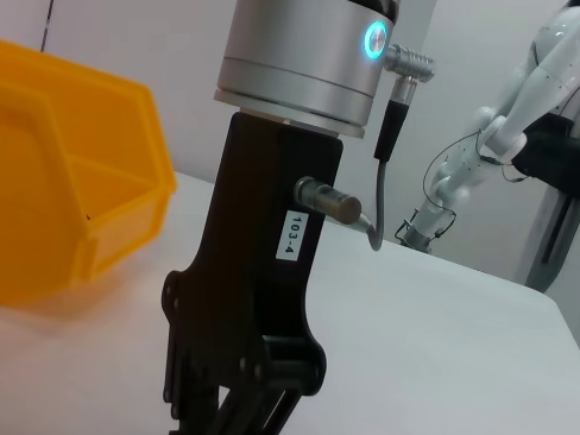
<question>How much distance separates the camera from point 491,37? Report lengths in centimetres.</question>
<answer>232.2</answer>
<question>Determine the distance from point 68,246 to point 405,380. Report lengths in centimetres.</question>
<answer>21.7</answer>
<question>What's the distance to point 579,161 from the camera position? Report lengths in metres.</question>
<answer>1.866</answer>
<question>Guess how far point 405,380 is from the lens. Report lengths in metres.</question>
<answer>0.449</answer>
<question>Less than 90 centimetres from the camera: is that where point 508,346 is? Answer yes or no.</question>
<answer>Yes.</answer>
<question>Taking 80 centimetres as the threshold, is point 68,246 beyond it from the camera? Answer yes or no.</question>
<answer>No.</answer>
